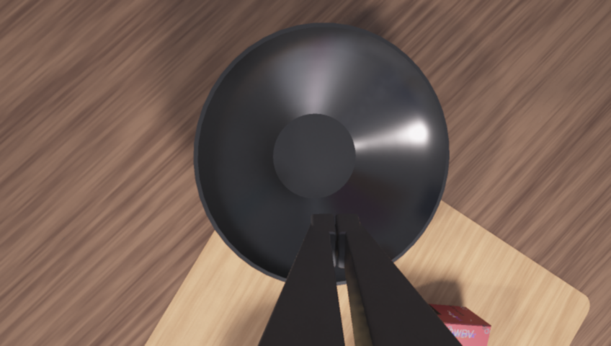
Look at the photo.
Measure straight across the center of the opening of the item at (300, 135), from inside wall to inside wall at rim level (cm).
15 cm
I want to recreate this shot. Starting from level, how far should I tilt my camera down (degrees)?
77 deg
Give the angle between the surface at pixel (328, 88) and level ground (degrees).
38 deg
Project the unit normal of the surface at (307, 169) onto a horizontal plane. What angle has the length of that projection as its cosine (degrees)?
90 deg
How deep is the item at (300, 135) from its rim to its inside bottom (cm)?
4 cm
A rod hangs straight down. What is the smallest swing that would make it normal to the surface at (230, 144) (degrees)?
41 deg
